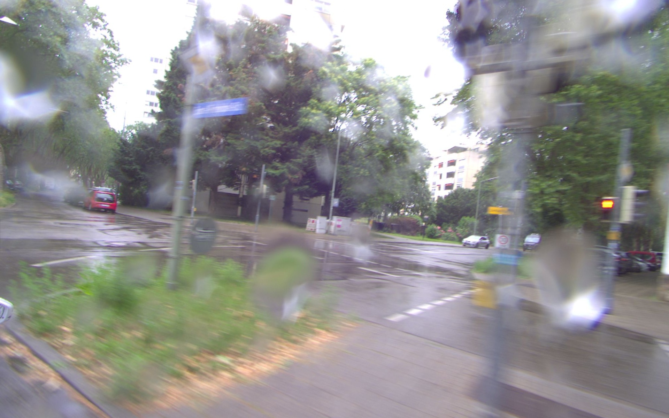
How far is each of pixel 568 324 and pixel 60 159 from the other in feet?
309

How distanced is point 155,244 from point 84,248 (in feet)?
7.28

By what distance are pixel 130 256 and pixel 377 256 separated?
10663 millimetres

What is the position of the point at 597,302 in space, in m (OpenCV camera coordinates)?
(7.64, 2.36, 10.06)

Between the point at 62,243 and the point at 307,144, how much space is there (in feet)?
71.2

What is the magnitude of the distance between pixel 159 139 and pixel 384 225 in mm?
31861

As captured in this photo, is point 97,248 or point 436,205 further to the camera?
point 436,205

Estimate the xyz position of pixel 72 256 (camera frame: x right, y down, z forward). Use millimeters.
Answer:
(-5442, 758, 7108)

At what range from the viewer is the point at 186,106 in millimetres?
4738

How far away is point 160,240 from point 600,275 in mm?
21380

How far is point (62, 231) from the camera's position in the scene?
11.2 metres

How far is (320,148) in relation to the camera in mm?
28846

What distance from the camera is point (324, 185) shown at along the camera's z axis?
102 feet

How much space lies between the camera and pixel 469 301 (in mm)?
8157

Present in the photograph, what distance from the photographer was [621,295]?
1127 centimetres

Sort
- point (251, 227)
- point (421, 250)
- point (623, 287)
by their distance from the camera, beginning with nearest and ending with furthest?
point (623, 287), point (421, 250), point (251, 227)

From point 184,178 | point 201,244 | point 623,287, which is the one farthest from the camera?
point 184,178

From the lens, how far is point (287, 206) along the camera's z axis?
34.9m

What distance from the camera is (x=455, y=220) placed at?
2409 inches

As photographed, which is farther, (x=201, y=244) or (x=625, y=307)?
(x=625, y=307)

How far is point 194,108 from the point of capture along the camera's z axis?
476 centimetres

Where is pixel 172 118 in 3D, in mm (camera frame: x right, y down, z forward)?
(-13548, -7928, 28533)

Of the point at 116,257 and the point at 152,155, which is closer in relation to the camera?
the point at 116,257
